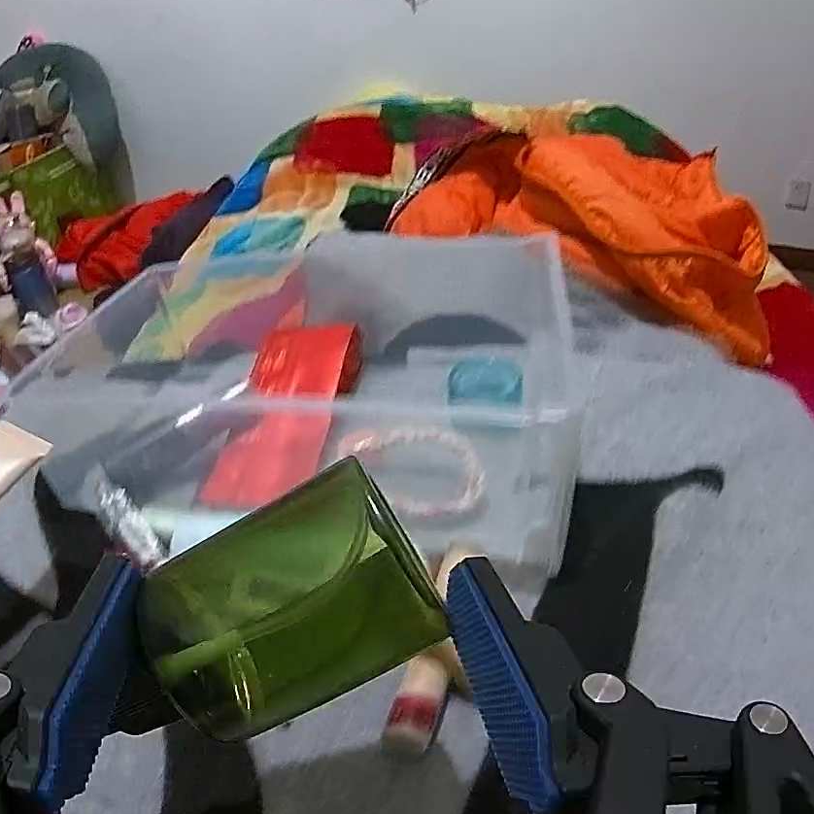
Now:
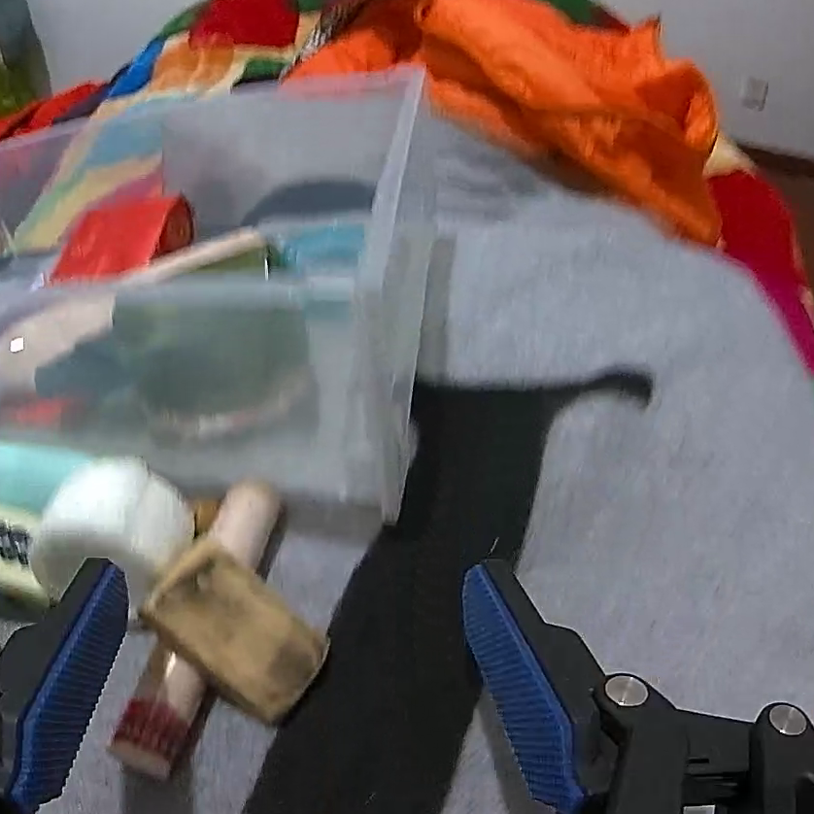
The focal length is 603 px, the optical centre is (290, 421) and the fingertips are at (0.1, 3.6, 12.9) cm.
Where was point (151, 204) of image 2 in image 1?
[323, 329]
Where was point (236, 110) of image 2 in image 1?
[379, 250]
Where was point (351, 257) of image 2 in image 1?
[501, 384]
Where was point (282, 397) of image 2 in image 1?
[469, 491]
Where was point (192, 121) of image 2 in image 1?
[338, 257]
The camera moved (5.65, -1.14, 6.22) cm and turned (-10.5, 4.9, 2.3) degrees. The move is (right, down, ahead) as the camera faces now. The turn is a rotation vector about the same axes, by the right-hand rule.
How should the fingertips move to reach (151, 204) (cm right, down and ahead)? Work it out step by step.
Same point in image 1: (323, 329)
Lens distortion: too large to triangulate
Depth ≈ 26.6 cm
Right of the camera ≈ -6.6 cm
Down from the camera ≈ -10.2 cm
Offset = (right, down, depth) − fingertips = (-6.6, -10.2, 26.6) − (0.1, 3.6, 12.9) = (-6.7, -13.8, 13.7) cm
Is that point where the fingertips would close? no
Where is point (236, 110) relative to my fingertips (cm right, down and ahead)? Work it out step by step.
Same point in image 1: (379, 250)
Lens distortion: too large to triangulate
Depth ≈ 24.0 cm
Right of the camera ≈ -2.4 cm
Down from the camera ≈ -13.7 cm
Offset = (right, down, depth) − fingertips = (-2.4, -13.7, 24.0) − (0.1, 3.6, 12.9) = (-2.5, -17.3, 11.1) cm
Is that point where the fingertips would close? no
